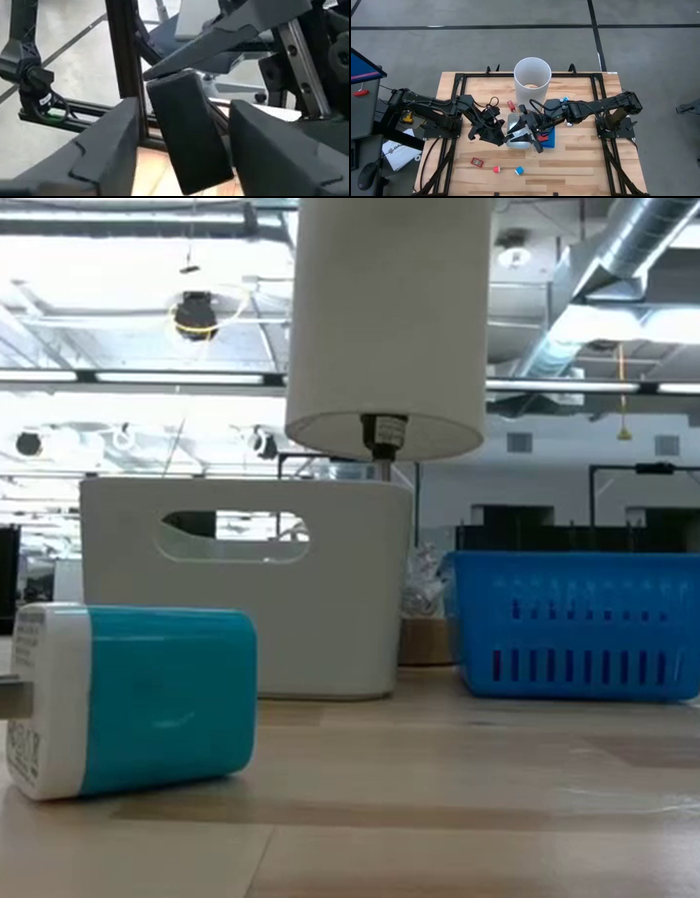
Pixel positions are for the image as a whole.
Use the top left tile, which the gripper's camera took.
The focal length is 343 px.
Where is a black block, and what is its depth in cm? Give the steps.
Position in the image: (186, 131)
Edge pixels: (176, 74), (215, 185)
Size in pixels = √((215 - 176)² + (185 - 74)²) = 118 px
Actual size ≈ 4.6 cm
Depth = focal length × actual size / size in pixels = 343 × 4.6 / 118 = 13.4 cm
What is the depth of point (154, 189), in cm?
57.4
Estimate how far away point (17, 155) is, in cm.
201.0
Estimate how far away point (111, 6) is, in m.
0.527
